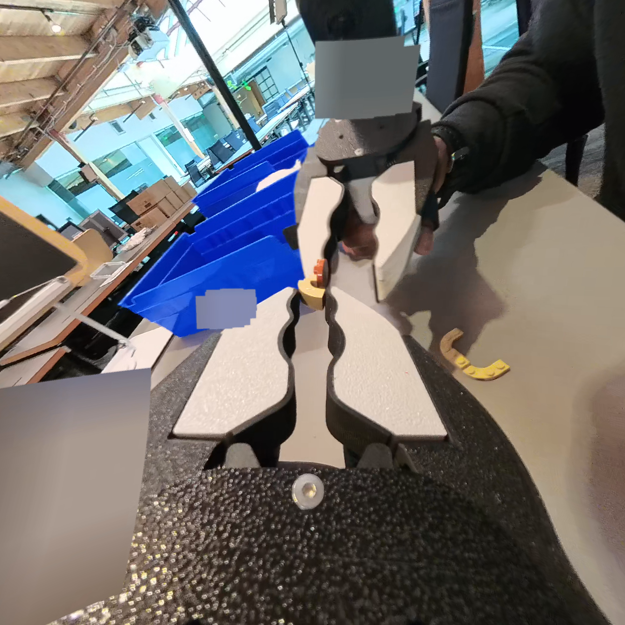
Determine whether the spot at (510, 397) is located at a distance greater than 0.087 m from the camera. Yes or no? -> Yes.
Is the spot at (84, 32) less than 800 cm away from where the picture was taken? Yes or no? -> Yes.
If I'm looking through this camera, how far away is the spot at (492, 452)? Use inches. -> 2.3 in.
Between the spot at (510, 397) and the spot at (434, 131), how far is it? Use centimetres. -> 23.8 cm.
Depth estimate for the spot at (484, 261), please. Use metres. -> 0.250 m.
